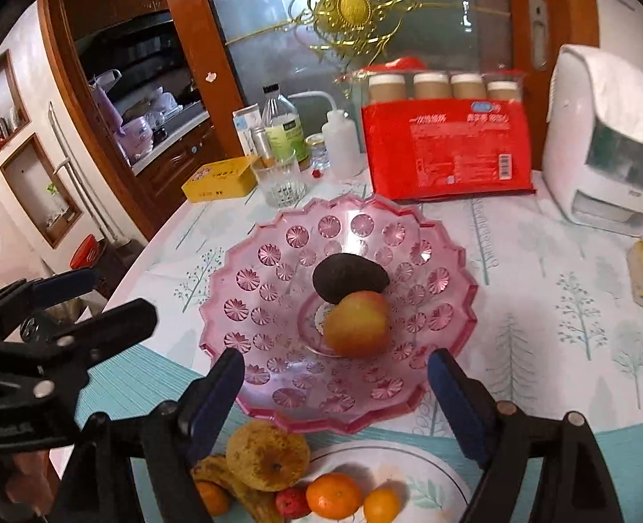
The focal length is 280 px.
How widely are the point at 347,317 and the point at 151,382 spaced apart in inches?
11.52

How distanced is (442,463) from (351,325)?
15.8cm

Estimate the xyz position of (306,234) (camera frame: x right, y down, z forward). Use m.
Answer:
(-0.019, -0.035, 0.353)

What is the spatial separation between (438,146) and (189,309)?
0.438 meters

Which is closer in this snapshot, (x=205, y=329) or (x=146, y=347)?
(x=205, y=329)

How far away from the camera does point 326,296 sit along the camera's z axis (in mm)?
281

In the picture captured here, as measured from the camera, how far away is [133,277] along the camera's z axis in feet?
1.541

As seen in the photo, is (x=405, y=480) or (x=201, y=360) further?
(x=201, y=360)

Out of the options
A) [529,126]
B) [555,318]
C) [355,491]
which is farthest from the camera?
[529,126]

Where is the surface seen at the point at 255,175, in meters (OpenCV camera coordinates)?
(-0.114, -0.149, 0.445)

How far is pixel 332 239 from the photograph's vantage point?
352 mm

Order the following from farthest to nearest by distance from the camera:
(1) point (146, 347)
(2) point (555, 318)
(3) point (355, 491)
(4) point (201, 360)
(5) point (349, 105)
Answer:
(5) point (349, 105) → (1) point (146, 347) → (4) point (201, 360) → (2) point (555, 318) → (3) point (355, 491)

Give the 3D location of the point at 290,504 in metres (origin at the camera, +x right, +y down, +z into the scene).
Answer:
(-0.030, 0.201, 0.159)

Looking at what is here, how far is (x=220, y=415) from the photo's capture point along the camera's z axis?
8.2 centimetres

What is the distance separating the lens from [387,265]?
31.8 centimetres

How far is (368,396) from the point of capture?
198 millimetres

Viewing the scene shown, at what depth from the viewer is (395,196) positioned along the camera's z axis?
1.305ft

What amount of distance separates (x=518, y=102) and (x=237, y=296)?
1.637 ft

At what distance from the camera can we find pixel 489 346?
238 millimetres

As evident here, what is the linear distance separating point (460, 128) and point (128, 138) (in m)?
1.446

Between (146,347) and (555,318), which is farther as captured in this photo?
(146,347)

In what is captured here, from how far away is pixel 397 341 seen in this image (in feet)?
0.833

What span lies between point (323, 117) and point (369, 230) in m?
0.325
